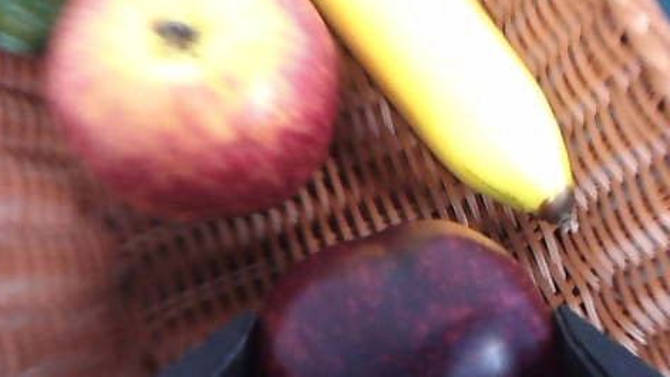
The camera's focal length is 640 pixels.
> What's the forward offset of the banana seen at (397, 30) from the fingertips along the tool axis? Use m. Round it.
0.08 meters
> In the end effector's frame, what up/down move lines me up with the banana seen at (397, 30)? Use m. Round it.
Up by 0.04 meters
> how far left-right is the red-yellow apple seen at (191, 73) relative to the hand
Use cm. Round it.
Left by 5 centimeters
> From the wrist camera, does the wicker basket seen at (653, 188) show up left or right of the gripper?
Right
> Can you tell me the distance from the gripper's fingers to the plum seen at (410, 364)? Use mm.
24 millimeters
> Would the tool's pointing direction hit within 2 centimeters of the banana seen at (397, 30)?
No
